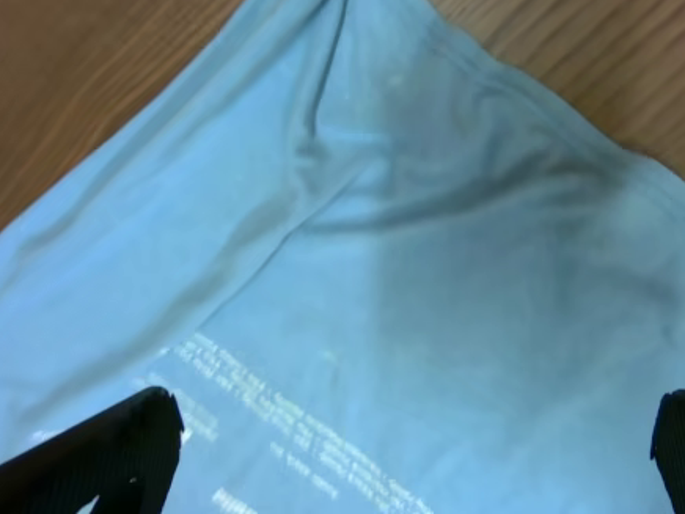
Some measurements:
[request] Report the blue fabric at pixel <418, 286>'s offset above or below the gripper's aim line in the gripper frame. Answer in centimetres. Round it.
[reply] down by 8
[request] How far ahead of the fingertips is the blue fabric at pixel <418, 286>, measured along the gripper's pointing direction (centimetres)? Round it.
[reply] 18
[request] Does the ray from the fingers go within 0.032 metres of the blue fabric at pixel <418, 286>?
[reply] No.
